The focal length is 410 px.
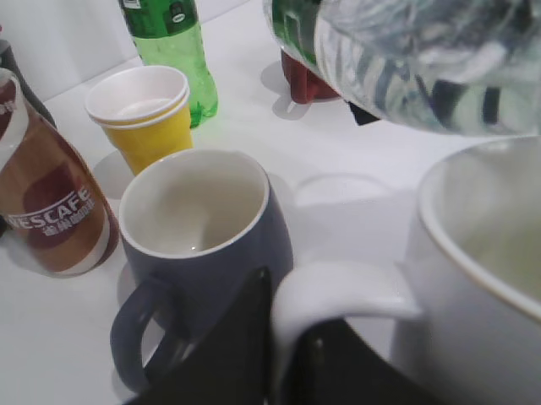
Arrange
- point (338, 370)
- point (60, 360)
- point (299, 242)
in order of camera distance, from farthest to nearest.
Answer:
point (299, 242) > point (60, 360) > point (338, 370)

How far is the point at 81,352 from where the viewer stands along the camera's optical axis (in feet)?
0.800

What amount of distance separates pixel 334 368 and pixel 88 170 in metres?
0.240

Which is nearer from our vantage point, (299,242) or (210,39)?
(299,242)

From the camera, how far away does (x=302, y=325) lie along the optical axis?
8.7cm

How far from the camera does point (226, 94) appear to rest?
1.441ft

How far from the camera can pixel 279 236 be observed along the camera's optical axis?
209 mm

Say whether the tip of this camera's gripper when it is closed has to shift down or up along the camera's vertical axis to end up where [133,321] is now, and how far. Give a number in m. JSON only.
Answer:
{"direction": "down", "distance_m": 0.026}

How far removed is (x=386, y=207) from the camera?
0.301 metres

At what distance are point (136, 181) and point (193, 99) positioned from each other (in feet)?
0.591

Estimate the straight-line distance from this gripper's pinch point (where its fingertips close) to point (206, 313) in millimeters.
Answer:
91

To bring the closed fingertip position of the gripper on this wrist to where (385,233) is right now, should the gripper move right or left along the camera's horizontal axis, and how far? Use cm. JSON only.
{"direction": "right", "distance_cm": 7.6}

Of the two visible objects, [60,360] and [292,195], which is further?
[292,195]

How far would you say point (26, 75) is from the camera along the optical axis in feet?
1.468

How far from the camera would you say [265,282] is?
4.20 inches

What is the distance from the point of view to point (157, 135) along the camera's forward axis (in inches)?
11.34

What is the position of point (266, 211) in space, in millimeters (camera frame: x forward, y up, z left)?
(194, -11, 2)

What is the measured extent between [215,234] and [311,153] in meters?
0.127

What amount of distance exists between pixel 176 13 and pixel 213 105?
9.5 cm

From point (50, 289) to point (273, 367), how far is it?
0.243 m

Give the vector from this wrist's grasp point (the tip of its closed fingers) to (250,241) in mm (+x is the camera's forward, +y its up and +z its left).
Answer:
(67, 8, 11)

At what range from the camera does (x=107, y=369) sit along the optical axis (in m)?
0.235

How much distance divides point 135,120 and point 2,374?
0.553ft

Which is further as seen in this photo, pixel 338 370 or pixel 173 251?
pixel 173 251

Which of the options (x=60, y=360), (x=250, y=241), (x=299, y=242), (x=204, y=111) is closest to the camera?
(x=250, y=241)

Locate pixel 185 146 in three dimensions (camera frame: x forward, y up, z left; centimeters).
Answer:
(31.4, 3.2, 6.4)

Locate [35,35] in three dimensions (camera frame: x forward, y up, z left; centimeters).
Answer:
(44.1, 16.2, 24.7)
